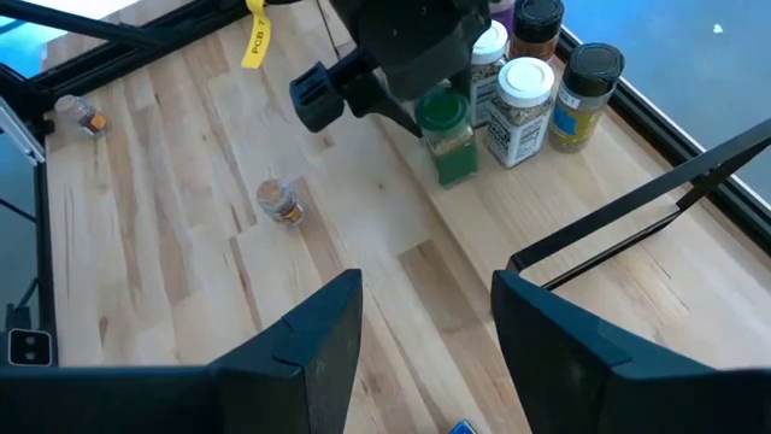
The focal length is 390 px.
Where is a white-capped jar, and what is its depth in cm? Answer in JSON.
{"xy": [523, 101], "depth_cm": 32.0}
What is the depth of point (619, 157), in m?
0.396
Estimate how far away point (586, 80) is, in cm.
32.2
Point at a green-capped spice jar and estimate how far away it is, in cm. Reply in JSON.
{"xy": [442, 106], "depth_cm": 31.8}
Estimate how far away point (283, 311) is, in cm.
43.2
